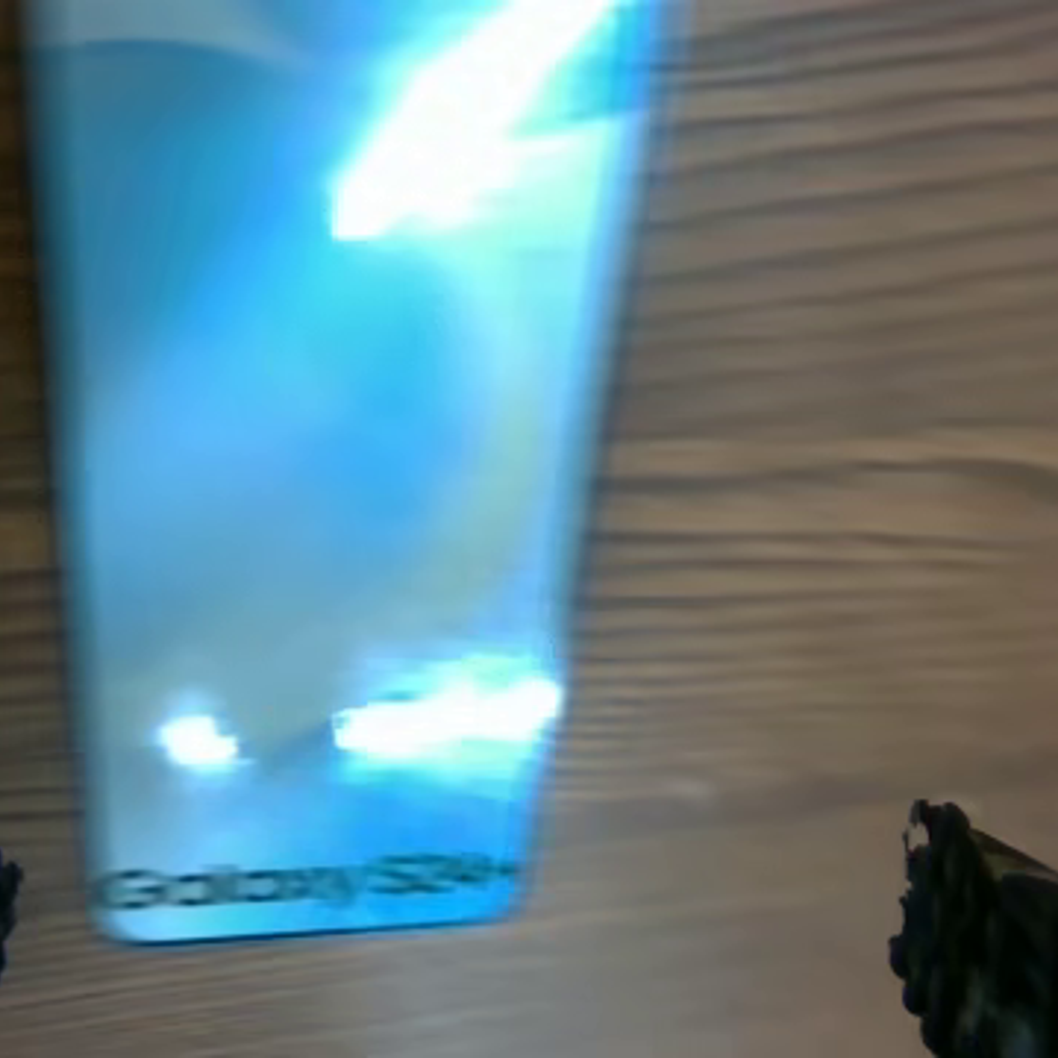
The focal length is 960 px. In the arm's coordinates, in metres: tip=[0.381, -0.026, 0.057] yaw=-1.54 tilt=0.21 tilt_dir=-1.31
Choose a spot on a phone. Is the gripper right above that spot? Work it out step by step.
Phone: pixel (339, 180)
Going straight down, the gripper lands at: (381, 601)
Error right in the picture ≈ -0.004 m
Error up in the picture ≈ 0.061 m
Picture right, in the arm's axes = (cos(yaw), sin(yaw)) = (cos(-1.54), sin(-1.54)) = (0.031, -1.000)
Picture up, in the arm's axes = (-sin(yaw), cos(yaw)) = (1.000, 0.031)
Move = error right · picture right + error up · picture up = -0.004 · (0.031, -1.000) + 0.061 · (1.000, 0.031) = (0.061, 0.006) m
Target = tip + move = (0.381, -0.026) + (0.061, 0.006) = (0.442, -0.020) m
Length of the move = √(0.061² + 0.006²) = 0.061 m
Lined up (within 0.02 m)? 0.061 ≥ 0.02, so no
